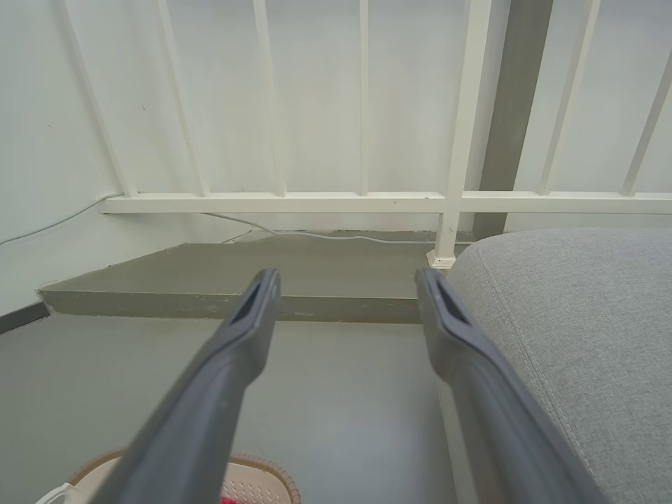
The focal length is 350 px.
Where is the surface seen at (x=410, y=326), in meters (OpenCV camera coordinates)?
(0.163, 0.163, 0.748)

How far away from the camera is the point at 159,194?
843 millimetres

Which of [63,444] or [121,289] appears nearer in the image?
[63,444]

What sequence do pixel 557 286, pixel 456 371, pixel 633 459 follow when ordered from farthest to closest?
pixel 557 286
pixel 633 459
pixel 456 371

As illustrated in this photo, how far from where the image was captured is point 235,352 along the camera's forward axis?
0.078 m

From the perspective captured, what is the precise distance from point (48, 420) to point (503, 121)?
3.765ft

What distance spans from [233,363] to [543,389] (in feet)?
0.890

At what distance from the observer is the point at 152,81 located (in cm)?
78.7

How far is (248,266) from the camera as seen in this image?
33.98 inches

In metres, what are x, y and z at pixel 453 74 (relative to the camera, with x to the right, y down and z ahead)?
(0.286, -0.431, 0.828)

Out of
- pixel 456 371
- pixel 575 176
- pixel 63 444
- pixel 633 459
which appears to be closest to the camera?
pixel 456 371

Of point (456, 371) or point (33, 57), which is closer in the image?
point (456, 371)

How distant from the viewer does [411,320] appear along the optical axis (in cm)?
74.9

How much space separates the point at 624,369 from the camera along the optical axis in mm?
243

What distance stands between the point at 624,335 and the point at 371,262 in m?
0.606

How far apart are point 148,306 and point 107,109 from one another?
1.498 ft

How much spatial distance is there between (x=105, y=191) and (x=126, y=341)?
361 millimetres

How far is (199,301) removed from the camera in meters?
0.777

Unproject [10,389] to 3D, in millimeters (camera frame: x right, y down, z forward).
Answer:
(-635, 269, 641)

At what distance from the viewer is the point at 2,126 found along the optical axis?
65.0cm

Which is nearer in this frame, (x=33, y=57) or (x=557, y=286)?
(x=557, y=286)

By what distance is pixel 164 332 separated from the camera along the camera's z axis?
762 mm

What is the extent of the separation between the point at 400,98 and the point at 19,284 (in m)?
1.018
